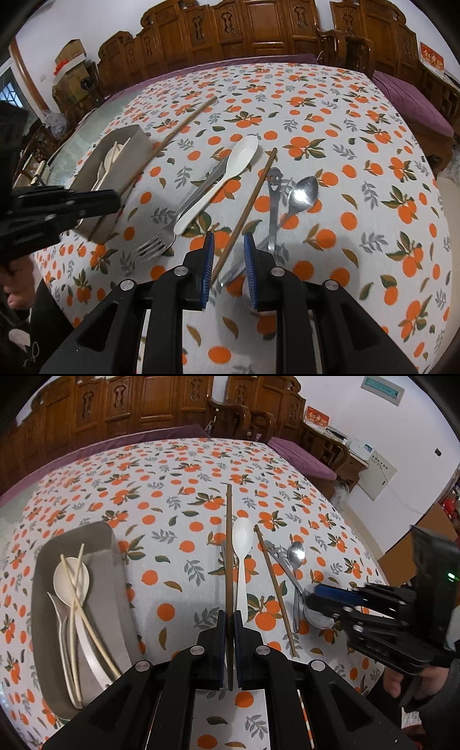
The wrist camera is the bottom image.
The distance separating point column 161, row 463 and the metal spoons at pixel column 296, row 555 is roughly 36.3 cm.
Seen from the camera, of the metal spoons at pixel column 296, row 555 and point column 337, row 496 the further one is point column 337, row 496.
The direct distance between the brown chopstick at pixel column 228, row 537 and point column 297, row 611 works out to 14.2 cm.
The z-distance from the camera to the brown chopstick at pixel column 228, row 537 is 16.3 cm.
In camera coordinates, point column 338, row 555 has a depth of 31.0 cm.
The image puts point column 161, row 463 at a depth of 34.4 cm.
